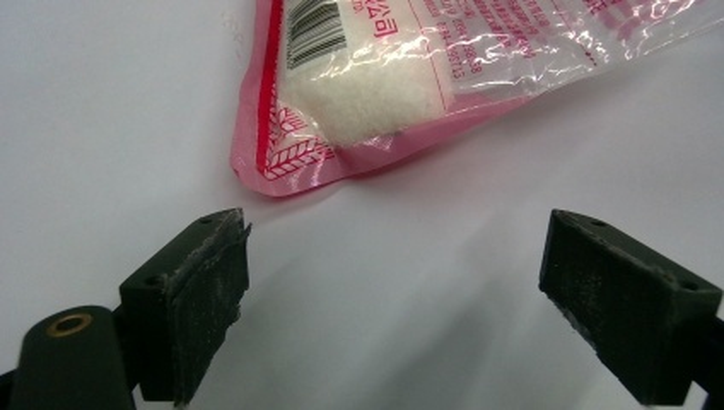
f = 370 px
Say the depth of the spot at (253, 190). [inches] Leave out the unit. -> 4.8
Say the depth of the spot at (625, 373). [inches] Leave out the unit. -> 2.8
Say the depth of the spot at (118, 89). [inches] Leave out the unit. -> 5.9
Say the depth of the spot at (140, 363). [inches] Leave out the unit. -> 2.6
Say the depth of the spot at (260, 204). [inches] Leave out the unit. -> 5.2
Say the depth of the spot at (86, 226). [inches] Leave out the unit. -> 4.7
